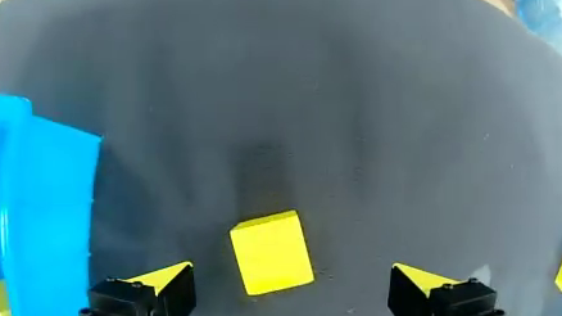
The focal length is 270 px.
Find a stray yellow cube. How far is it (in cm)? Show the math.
Location: (268, 243)
Endpoints: (238, 262), (304, 245)
Apparent span = sqrt((304 - 238)**2 + (262 - 245)**2) = 68 px
Real span ~ 2.9 cm
Distance = focal length * real span / apparent span = 270 * 2.9 / 68 = 11.5 cm
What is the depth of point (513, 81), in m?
0.155
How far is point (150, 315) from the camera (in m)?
0.070
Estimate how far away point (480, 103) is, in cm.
15.1
